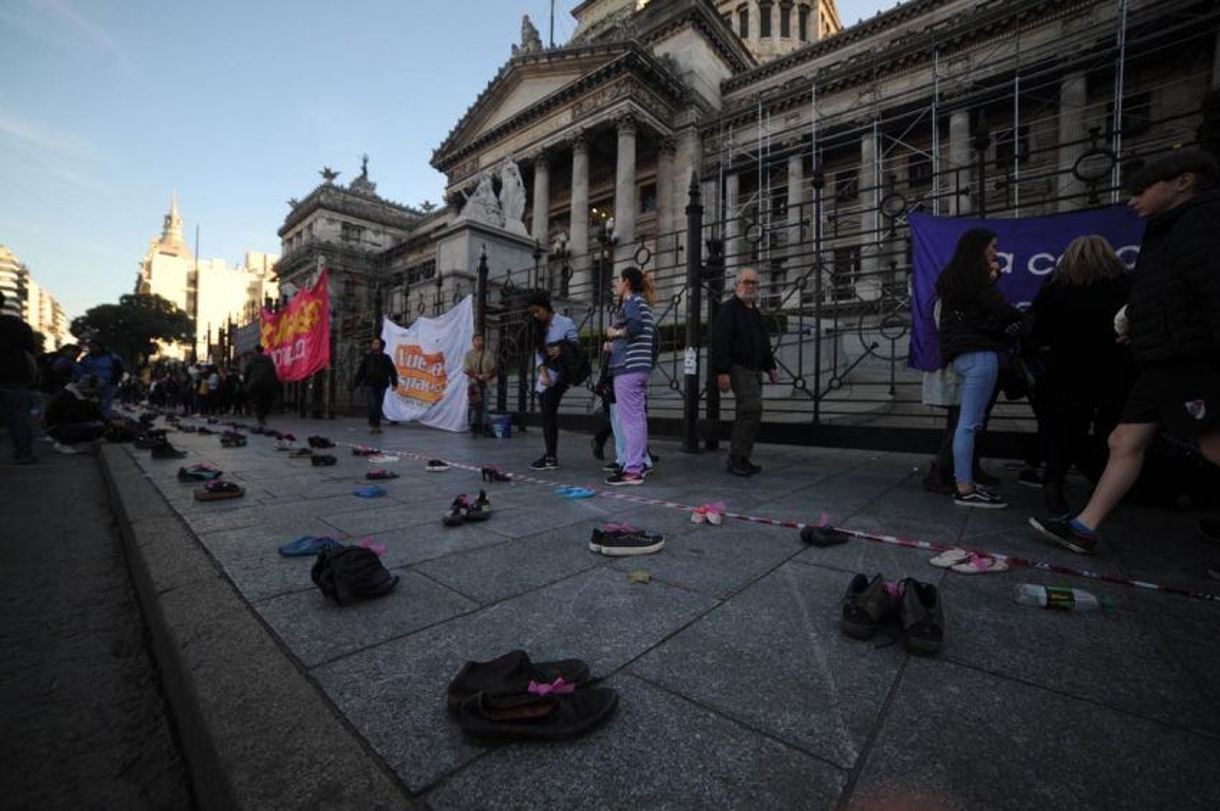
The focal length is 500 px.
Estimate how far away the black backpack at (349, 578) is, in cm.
213.5
